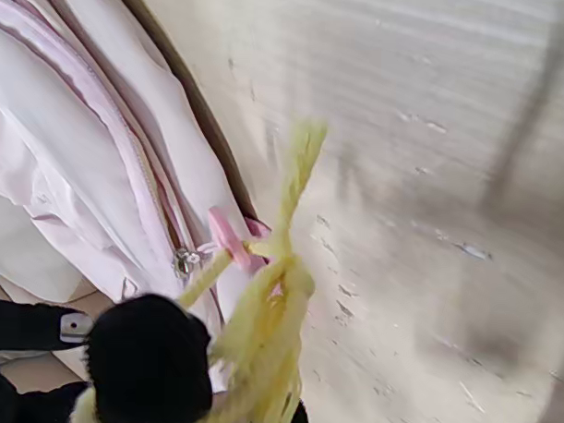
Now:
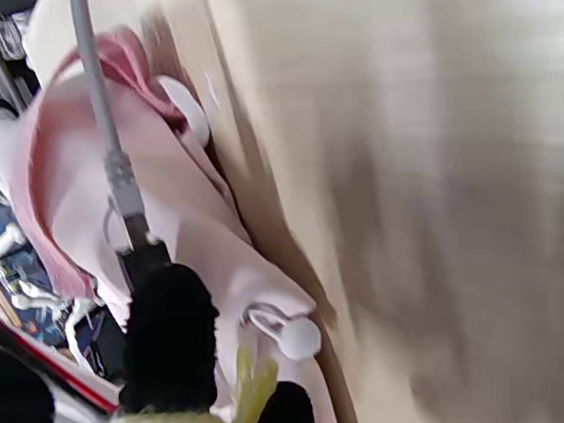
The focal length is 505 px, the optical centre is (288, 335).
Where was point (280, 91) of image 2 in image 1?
out of view
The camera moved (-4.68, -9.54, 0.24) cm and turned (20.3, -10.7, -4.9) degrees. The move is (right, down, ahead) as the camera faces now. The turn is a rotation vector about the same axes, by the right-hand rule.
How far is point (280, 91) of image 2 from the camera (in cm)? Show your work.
In image 1: out of view, so can't triangulate
Depth by eye ≈ 17.2 cm
